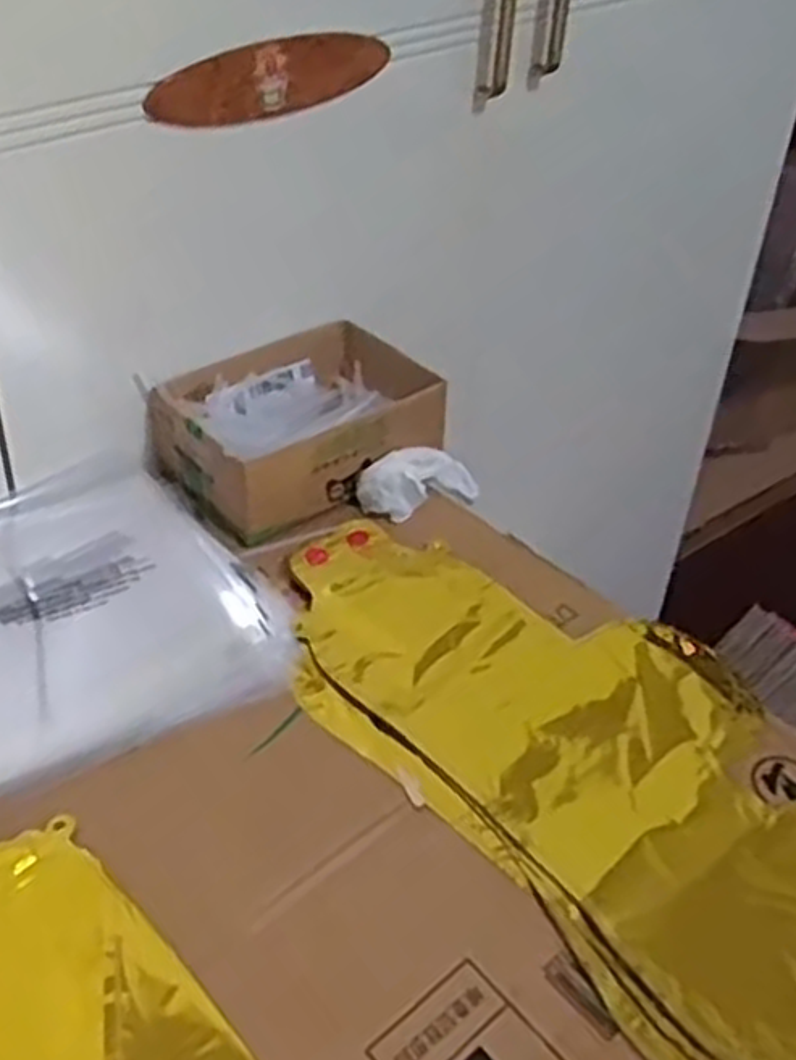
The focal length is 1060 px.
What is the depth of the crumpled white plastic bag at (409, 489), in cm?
76.8
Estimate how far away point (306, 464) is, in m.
0.77
